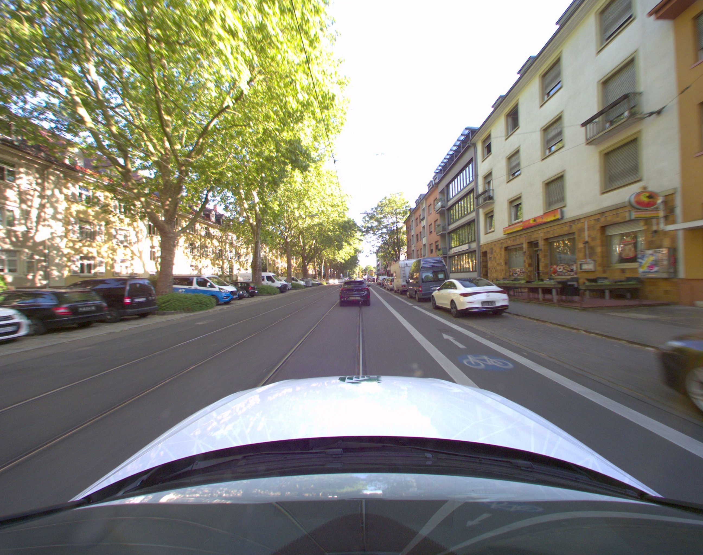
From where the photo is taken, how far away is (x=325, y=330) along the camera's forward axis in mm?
7714

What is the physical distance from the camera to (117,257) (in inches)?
973

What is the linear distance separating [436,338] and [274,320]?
6175mm

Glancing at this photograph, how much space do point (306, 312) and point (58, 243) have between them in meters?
21.5

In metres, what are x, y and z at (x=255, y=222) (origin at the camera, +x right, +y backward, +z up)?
(-9.50, -24.85, 4.95)

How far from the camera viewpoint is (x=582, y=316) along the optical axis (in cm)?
783

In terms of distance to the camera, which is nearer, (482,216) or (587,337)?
(587,337)

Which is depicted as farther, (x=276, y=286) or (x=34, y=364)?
(x=276, y=286)

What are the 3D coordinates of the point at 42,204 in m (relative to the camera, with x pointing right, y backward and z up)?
(-22.31, -18.69, 5.03)

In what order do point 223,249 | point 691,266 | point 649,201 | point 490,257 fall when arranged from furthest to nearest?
point 223,249, point 490,257, point 649,201, point 691,266

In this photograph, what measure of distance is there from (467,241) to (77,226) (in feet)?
111

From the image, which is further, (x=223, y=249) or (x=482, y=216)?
(x=223, y=249)

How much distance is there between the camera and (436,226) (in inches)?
1434

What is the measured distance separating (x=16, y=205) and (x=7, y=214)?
0.71 m

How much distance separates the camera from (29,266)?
17.8m

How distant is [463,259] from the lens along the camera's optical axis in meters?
27.4

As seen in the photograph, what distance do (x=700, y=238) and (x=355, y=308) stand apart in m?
12.3

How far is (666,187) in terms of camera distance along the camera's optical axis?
9207 mm

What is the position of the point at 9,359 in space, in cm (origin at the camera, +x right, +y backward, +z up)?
(-767, -582, -183)

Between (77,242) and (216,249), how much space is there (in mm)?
20506

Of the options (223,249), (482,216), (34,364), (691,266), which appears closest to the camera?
(34,364)

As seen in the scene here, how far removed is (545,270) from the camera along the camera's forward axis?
1527 cm

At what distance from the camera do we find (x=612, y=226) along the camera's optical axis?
11434 millimetres
